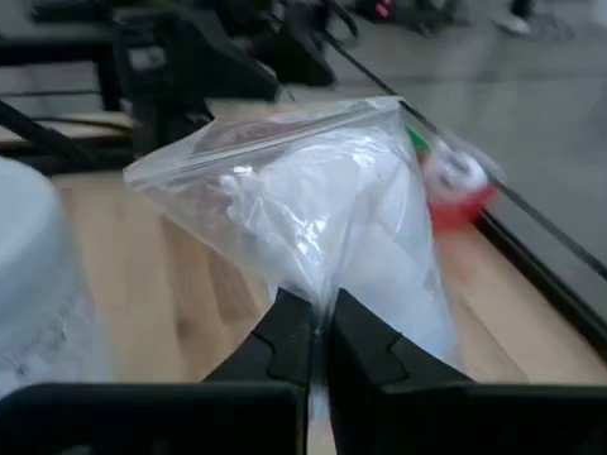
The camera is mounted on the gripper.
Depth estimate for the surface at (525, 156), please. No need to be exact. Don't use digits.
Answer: Two hundred seventy-one centimetres
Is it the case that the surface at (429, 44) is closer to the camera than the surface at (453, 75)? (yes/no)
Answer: No
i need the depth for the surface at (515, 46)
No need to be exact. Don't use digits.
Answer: Four hundred sixty-seven centimetres
